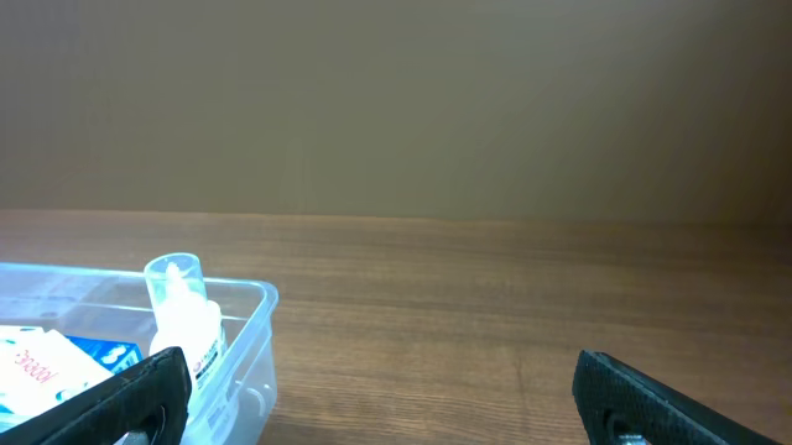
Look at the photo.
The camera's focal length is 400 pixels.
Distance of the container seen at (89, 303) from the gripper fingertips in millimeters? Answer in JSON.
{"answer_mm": 351}
